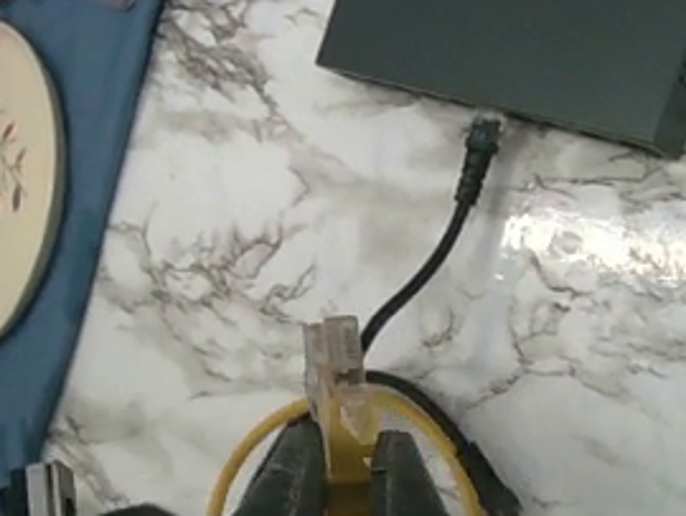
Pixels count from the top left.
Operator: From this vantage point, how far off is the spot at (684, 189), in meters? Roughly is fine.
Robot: 0.34 m.
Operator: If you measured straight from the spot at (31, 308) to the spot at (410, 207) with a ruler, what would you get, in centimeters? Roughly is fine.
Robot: 25 cm.
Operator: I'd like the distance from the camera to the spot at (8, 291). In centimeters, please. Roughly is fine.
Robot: 56 cm.
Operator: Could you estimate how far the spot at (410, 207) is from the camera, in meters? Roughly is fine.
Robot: 0.41 m.
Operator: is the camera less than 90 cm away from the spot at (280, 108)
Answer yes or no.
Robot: Yes.
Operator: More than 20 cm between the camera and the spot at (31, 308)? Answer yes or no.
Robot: Yes.
